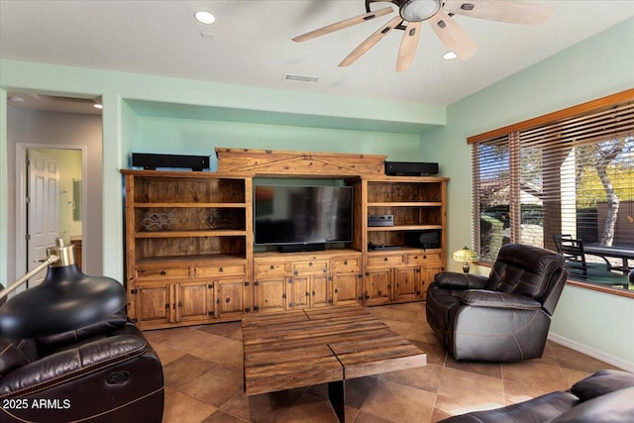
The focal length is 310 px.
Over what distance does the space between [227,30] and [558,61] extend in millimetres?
3083

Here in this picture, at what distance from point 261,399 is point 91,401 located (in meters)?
1.00

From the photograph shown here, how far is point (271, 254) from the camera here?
3.88 metres

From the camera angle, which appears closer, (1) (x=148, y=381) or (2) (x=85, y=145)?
(1) (x=148, y=381)

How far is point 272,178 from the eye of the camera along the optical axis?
14.0 feet

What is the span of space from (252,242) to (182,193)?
114 centimetres

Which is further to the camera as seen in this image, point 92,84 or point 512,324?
point 92,84

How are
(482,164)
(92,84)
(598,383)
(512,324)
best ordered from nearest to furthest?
(598,383)
(512,324)
(92,84)
(482,164)

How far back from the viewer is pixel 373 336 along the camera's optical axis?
7.20ft

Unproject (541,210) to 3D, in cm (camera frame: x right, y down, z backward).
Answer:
(234, -1, -320)

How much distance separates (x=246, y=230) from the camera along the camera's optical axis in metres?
3.70

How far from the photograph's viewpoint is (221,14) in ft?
7.62

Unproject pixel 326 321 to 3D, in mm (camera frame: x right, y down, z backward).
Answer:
(76, 888, -2473)

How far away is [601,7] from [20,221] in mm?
6540

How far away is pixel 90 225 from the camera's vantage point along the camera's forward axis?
4.29 metres

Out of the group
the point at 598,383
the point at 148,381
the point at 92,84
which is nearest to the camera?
the point at 598,383

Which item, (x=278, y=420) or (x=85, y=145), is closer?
(x=278, y=420)

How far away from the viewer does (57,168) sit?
4.79m

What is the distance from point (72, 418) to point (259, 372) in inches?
35.7

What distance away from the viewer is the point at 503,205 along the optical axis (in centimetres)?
363

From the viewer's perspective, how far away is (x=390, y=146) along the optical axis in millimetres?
4848

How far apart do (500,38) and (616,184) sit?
157 cm

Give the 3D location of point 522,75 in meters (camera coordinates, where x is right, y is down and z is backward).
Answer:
(2.20, -1.46, -3.29)
